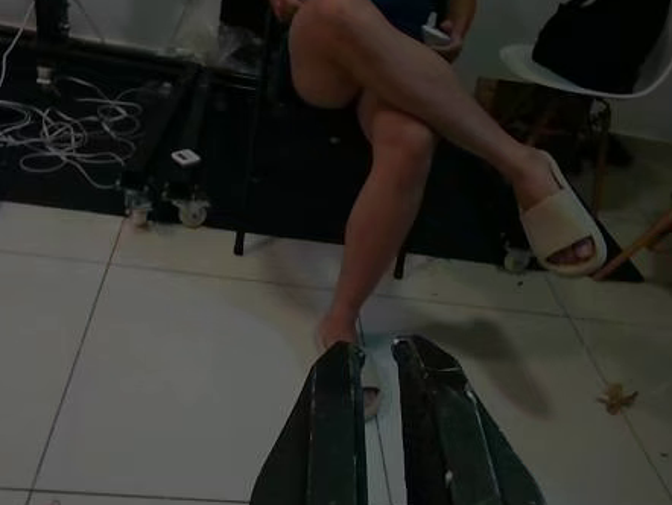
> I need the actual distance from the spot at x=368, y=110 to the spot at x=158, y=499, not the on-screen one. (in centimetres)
69.6 centimetres.
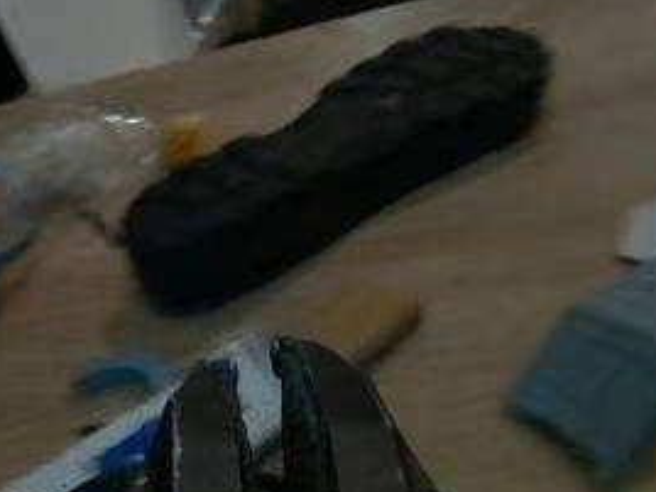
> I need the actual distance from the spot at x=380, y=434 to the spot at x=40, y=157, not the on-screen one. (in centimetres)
45.8 centimetres.
